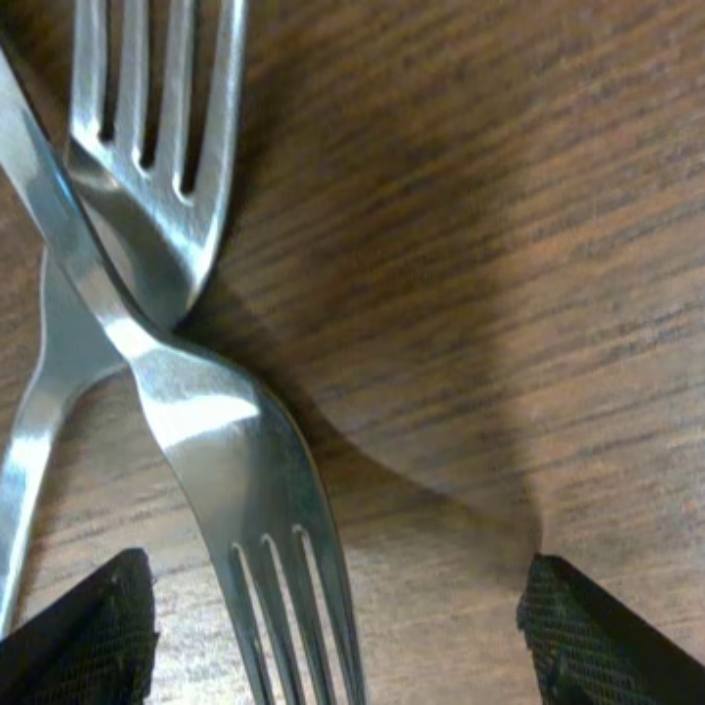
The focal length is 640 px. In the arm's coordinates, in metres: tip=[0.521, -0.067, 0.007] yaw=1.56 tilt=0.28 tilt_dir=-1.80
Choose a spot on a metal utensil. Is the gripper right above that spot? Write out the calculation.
Metal utensil: pixel (218, 420)
Where the gripper would land: (356, 533)
Offset right in the image ≈ -0.021 m
Offset up in the image ≈ 0.020 m
Image right, in the arm's axes = (cos(yaw), sin(yaw)) = (cos(1.56), sin(1.56)) = (0.011, 1.000)
Image up, in the arm's axes = (-sin(yaw), cos(yaw)) = (-1.000, 0.011)
Move = offset right × image right + offset up × image up = -0.021 × (0.011, 1.000) + 0.020 × (-1.000, 0.011) = (-0.020, -0.021) m
New position = tip + move = (0.521, -0.067) + (-0.020, -0.021) = (0.501, -0.088) m
Length of the move = √((-0.020)² + (-0.021)²) = 0.029 m
Lined up (within 0.02 m)? 0.029 ≥ 0.02, so no
